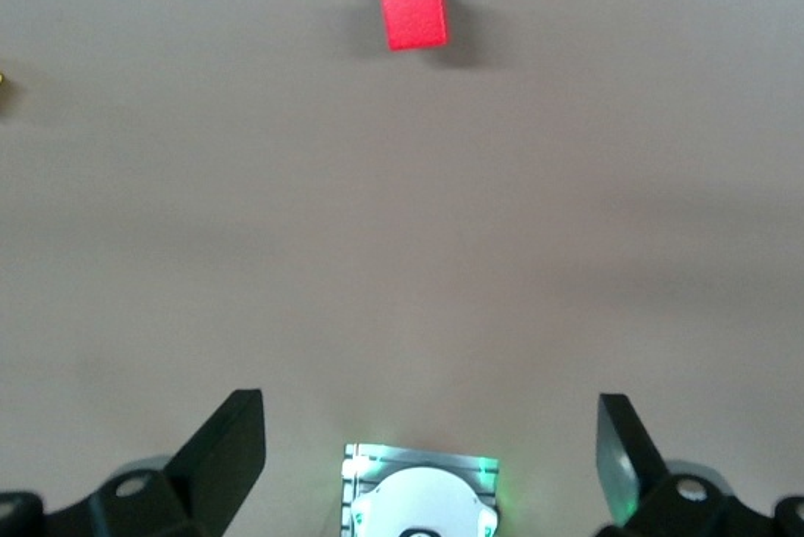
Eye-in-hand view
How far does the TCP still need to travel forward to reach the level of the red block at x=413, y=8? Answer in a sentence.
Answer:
To be level with the red block at x=413, y=8, the gripper must still advance 35.7 cm.
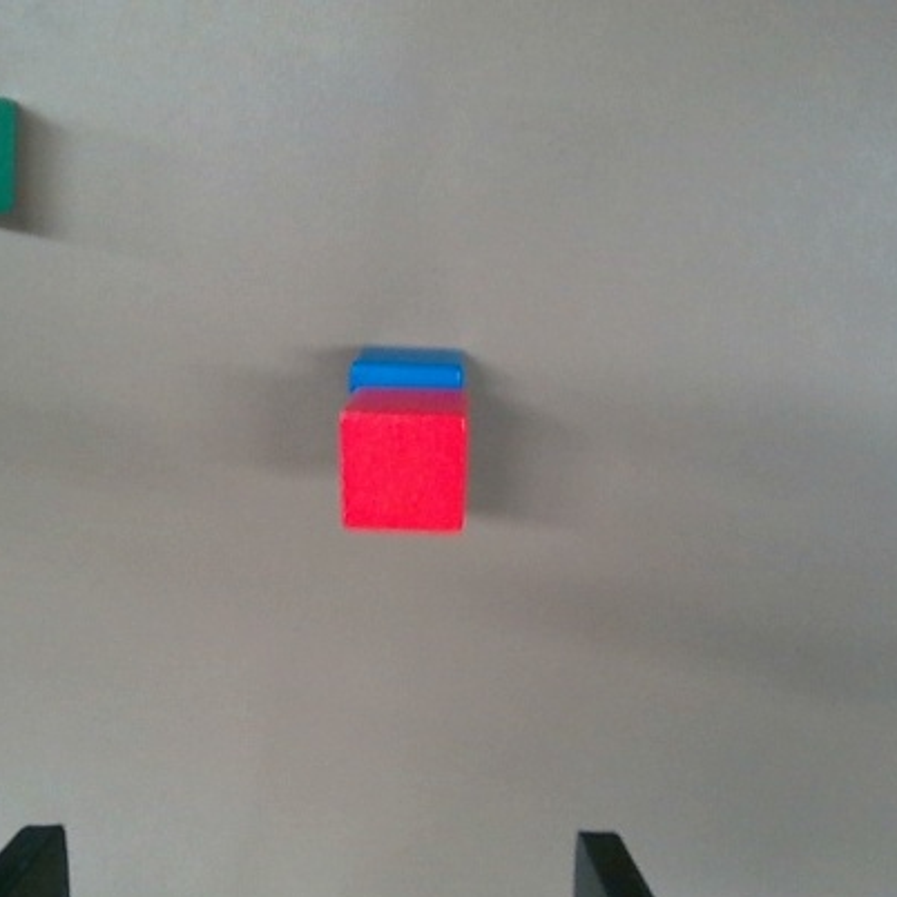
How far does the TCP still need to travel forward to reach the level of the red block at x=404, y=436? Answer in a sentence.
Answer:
To be level with the red block at x=404, y=436, the gripper must still advance 18.0 cm.
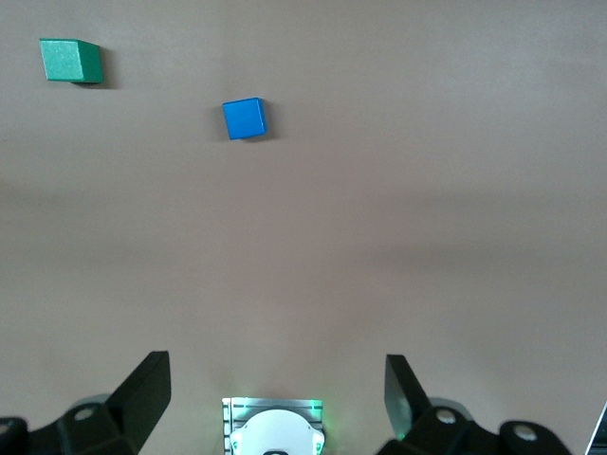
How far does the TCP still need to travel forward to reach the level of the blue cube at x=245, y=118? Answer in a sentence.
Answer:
To be level with the blue cube at x=245, y=118, the gripper must still advance 36.0 cm.
